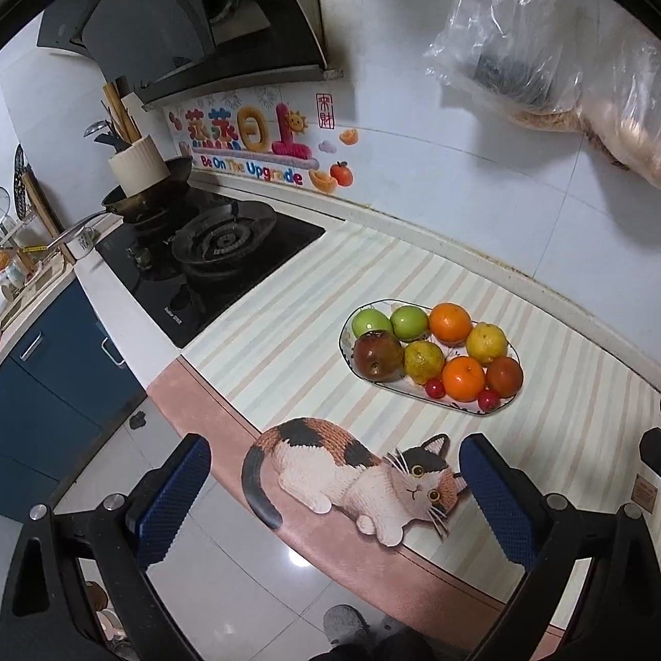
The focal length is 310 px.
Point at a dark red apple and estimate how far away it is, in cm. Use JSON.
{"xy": [377, 350], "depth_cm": 38.3}
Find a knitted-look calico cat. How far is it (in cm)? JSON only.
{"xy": [324, 467], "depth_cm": 37.4}
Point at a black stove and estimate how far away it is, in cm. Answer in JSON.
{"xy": [188, 258], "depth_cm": 60.0}
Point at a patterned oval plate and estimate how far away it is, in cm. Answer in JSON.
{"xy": [406, 386], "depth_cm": 41.4}
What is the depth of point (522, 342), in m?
0.454
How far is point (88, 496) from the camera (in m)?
1.021
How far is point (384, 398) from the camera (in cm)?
42.3
